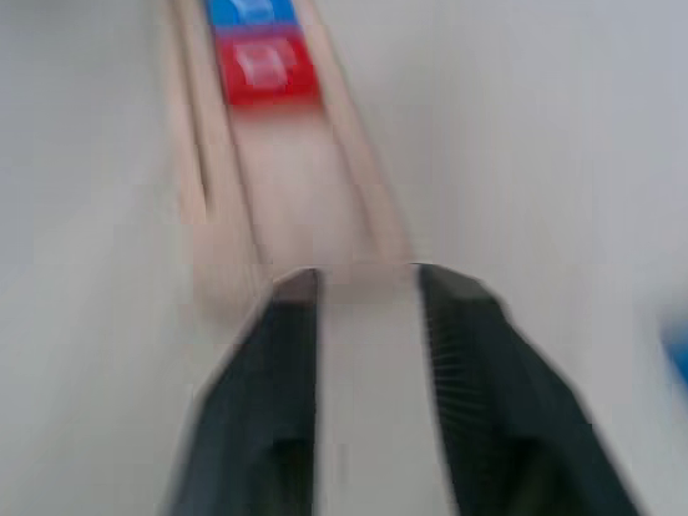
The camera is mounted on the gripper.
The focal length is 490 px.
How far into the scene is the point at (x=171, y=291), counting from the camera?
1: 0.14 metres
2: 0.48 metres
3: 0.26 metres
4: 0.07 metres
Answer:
1
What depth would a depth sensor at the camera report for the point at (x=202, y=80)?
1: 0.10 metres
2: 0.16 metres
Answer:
2
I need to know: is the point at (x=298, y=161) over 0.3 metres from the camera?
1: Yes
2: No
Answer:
2
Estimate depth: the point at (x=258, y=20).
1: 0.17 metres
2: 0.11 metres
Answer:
1
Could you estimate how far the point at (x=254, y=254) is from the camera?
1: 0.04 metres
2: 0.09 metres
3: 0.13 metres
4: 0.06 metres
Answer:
3
